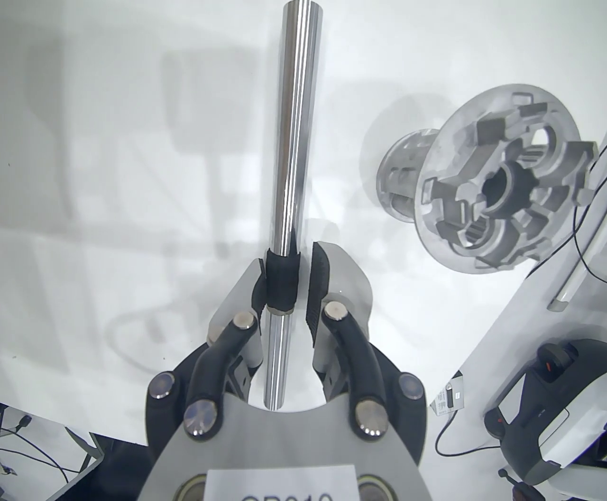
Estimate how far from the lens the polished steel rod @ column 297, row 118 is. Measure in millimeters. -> Approximately 91mm.
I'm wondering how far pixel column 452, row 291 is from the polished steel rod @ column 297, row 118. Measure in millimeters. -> Approximately 139mm.
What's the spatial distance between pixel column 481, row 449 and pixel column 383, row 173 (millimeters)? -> Approximately 1922mm.
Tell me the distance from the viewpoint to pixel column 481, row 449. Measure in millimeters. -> Approximately 1201mm.
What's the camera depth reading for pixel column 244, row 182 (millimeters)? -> Approximately 119mm.
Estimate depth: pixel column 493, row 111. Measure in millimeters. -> Approximately 61mm.
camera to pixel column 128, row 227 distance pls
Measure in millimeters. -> Approximately 127mm.
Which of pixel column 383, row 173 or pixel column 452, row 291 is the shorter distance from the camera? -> Pixel column 383, row 173.
